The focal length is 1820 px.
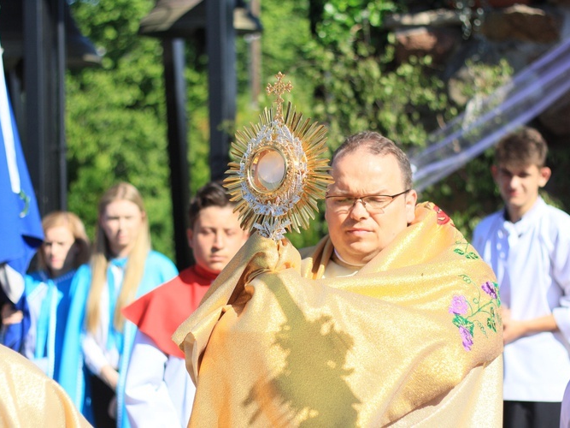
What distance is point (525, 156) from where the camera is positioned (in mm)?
9069

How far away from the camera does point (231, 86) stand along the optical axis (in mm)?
12397

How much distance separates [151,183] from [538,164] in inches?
1133

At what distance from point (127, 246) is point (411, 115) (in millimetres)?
3824

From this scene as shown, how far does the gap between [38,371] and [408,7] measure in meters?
8.83

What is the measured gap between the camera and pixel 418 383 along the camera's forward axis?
15.6ft

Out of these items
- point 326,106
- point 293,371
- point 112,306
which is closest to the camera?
point 293,371

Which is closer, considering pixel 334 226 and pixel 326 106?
pixel 334 226

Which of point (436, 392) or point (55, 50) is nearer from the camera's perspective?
point (436, 392)

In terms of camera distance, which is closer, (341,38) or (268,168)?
(268,168)

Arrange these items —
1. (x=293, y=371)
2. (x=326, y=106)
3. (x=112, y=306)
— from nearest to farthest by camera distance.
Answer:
(x=293, y=371) < (x=112, y=306) < (x=326, y=106)

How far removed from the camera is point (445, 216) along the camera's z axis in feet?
19.6

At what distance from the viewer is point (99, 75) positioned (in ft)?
124

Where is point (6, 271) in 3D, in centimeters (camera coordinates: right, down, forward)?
(-153, 32, 998)

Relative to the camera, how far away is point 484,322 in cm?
515

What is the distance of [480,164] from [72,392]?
13.5 feet

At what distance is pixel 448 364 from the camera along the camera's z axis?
4803mm

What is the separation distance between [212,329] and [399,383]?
1.99 feet

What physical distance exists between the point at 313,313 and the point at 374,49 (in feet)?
30.0

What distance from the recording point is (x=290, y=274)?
195 inches

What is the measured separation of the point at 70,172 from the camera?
3567 centimetres

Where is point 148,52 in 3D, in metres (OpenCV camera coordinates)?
(-2.90, -3.41, 38.52)

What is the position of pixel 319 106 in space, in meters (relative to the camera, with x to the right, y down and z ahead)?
(0.25, -0.80, 13.52)
